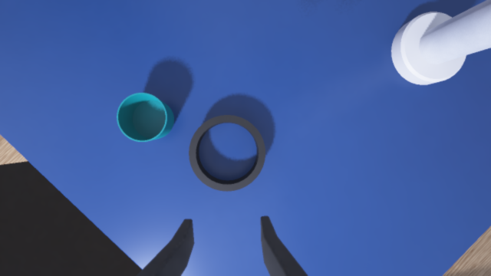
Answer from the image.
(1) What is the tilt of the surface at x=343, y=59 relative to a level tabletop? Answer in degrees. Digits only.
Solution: 0
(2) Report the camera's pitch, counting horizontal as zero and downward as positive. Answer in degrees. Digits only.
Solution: 87
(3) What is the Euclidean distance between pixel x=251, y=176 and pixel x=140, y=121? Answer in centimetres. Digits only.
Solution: 15.4
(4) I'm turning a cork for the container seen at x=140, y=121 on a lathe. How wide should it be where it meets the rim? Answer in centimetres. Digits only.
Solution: 5.2
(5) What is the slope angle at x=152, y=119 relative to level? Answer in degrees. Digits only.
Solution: 0
